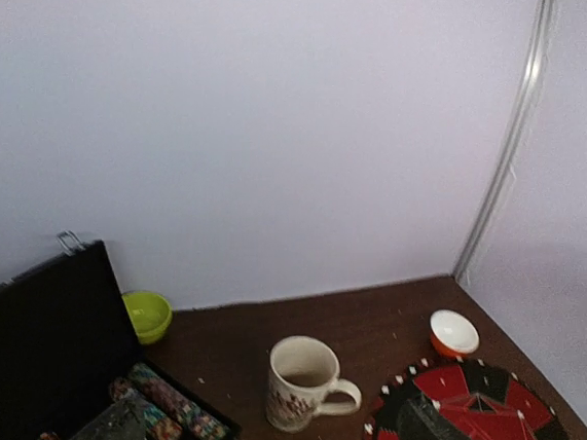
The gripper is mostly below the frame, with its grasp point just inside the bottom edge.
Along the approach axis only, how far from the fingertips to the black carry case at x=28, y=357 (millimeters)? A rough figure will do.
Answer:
roughly 202 millimetres
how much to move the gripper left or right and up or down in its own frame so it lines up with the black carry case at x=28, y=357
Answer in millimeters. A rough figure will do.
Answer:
323 millimetres to the left, 206 millimetres down
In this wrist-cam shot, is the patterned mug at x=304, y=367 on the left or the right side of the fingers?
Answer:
right
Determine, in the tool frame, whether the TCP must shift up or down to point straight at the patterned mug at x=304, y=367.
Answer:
down
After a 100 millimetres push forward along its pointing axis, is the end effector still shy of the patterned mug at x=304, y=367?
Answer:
yes
